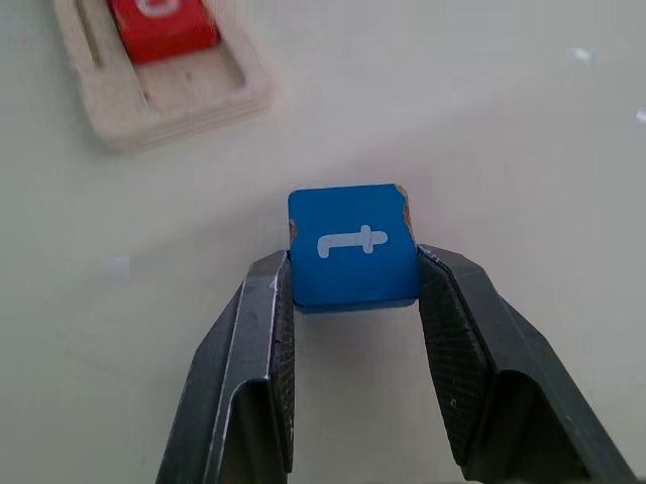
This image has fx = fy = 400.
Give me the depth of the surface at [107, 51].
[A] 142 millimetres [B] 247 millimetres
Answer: [A] 142 millimetres
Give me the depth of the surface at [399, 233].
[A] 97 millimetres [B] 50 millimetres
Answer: [A] 97 millimetres
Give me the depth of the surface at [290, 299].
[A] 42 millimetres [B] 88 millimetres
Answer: [B] 88 millimetres
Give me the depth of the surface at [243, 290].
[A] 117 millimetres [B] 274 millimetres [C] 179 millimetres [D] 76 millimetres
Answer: [D] 76 millimetres
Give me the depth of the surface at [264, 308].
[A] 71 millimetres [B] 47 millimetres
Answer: [A] 71 millimetres
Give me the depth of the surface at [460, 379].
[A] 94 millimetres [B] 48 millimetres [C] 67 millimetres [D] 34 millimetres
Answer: [C] 67 millimetres
